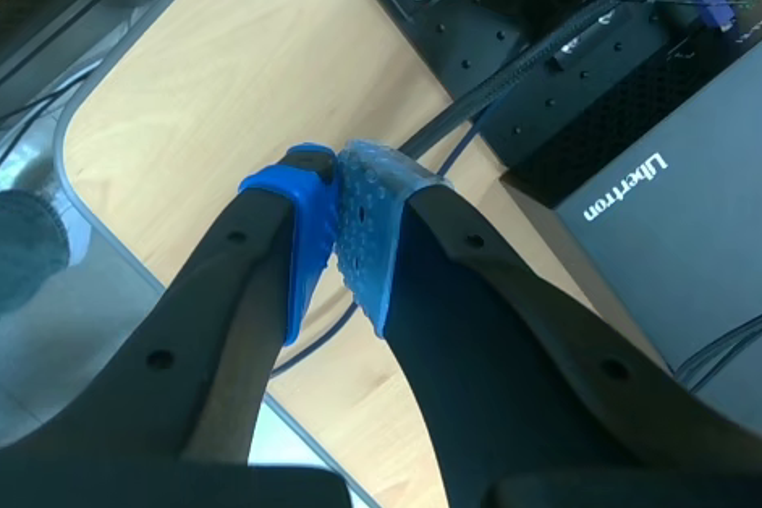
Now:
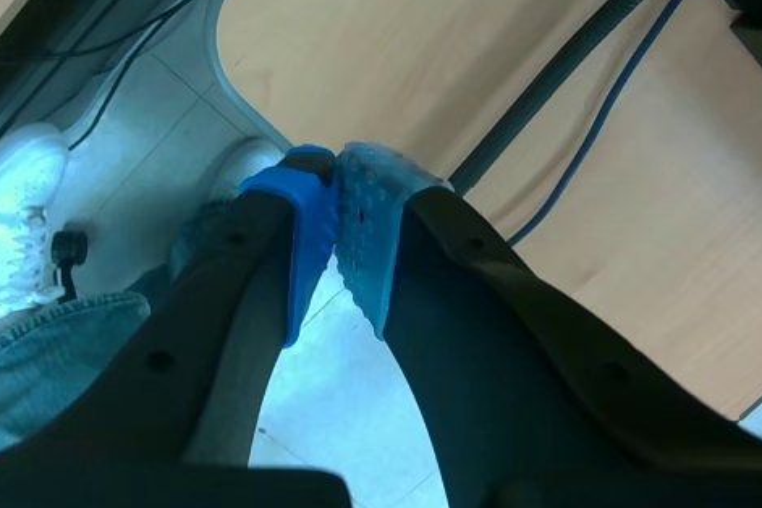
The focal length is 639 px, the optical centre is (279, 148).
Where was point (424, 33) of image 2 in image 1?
[247, 161]
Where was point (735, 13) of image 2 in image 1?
[503, 169]
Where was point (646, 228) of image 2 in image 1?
hidden
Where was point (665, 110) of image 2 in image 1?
hidden
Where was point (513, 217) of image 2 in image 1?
[318, 325]
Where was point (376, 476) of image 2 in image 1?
out of view
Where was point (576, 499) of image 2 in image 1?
on the gripper
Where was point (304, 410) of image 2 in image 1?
hidden
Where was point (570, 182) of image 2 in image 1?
hidden
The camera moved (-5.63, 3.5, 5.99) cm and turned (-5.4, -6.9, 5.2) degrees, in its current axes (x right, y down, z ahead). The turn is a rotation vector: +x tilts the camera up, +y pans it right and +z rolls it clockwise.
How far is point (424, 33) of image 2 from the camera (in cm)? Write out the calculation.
Match in image 1: (247, 161)
Lens distortion: small
Without the rotation = (247, 161) rotated by (5.4, 6.9, -5.2) degrees = (323, 100)
Disparity in x = 323 − 424 = -101 px
Pixels from centre = 323 − 279 = 44 px
Depth = (focal length × move right − pixels from centre × move ahead) / disparity = (639 × (-5.63) − 44 × 5.99) / (-101) = (-3597.57 − 263.56) / (-101) = -3861.13 / (-101) = 38.2 cm
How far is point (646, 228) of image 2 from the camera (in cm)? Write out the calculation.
Match in image 1: hidden, so can't triangulate
Estimated depth ≈ 41.2 cm
